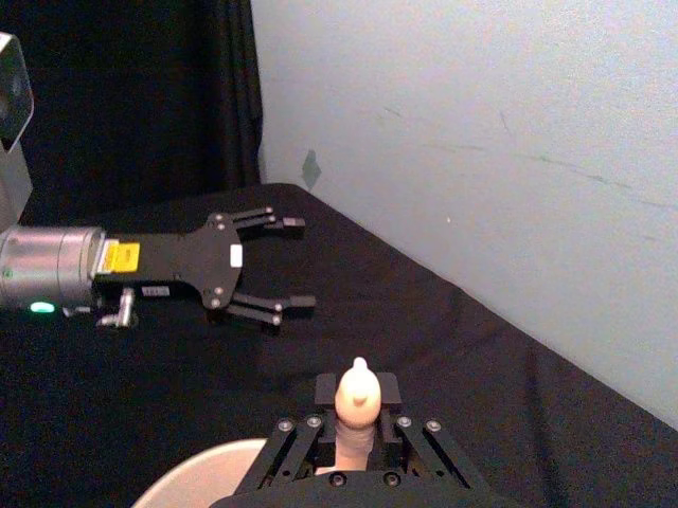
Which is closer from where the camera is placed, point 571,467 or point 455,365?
point 571,467

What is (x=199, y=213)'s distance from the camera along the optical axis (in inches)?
27.06

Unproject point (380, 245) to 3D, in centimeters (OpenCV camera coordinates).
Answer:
(6.3, -1.3, 59.8)

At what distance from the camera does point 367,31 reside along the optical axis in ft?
1.76

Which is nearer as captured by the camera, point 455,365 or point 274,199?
point 455,365

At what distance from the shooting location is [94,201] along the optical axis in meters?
0.80

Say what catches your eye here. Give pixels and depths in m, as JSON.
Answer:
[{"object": "beige handle", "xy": [359, 406], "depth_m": 0.139}]

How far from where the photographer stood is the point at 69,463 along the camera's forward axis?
302mm

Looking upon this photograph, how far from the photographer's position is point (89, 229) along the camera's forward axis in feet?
0.93

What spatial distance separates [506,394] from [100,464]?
32.8cm

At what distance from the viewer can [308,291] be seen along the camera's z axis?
49.7 cm

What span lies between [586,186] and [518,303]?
143 mm

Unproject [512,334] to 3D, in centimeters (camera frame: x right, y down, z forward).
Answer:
(18.2, 8.4, 43.0)

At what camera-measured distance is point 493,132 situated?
418mm

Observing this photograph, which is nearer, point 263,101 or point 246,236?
point 246,236

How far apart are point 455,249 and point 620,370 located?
206 millimetres

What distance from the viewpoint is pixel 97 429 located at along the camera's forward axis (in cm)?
32.9

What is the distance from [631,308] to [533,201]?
0.409 feet
